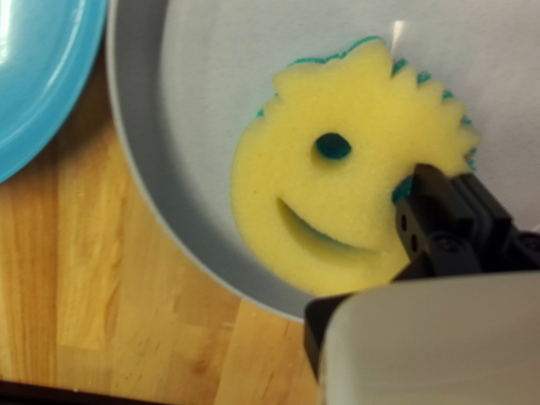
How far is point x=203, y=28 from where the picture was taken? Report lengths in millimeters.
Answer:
About 167mm from the camera.
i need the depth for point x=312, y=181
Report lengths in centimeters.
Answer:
Around 15.5cm.
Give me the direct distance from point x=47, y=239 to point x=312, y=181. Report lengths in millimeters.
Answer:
Around 153mm, point to point.
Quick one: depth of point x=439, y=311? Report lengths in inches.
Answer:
2.8in.
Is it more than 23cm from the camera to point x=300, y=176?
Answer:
nope
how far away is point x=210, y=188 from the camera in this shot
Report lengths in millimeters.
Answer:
I'd estimate 200mm.
